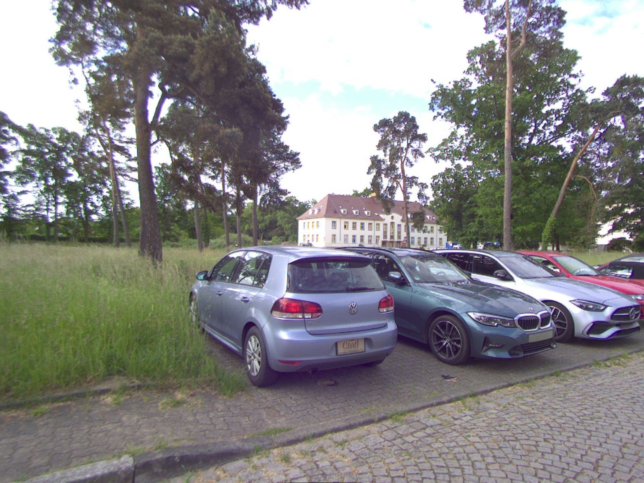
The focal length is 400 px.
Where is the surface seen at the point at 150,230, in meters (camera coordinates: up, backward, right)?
(0.36, -13.01, -5.64)

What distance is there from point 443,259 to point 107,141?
43.0 m

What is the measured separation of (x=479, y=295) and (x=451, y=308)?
0.41 metres

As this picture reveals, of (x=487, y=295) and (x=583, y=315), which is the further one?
(x=583, y=315)

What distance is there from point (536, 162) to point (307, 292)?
5157 cm

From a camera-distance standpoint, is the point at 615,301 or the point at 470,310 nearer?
the point at 470,310

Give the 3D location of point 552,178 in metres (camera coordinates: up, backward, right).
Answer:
(7.82, -51.36, 29.75)

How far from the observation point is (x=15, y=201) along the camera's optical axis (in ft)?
253

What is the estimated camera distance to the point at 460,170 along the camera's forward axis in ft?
256

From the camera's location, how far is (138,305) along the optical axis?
16.0 ft

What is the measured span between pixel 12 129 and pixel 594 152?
9968 cm

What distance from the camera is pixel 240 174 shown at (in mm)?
10529

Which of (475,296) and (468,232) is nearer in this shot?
(475,296)

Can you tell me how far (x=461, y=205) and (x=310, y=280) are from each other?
264ft

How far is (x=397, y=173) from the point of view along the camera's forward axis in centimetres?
6347

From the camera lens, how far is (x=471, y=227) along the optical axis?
72553 mm

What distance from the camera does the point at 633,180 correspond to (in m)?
52.0

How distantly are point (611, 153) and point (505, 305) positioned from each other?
47.4 meters

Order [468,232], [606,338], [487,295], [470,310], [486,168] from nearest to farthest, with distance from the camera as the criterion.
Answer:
[470,310] < [487,295] < [606,338] < [486,168] < [468,232]

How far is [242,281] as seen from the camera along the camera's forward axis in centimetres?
475

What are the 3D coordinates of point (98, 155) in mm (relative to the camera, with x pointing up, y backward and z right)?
(10256, -49119, -27753)

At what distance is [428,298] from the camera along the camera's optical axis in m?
5.64

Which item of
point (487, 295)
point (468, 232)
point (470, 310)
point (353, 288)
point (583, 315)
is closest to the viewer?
point (353, 288)
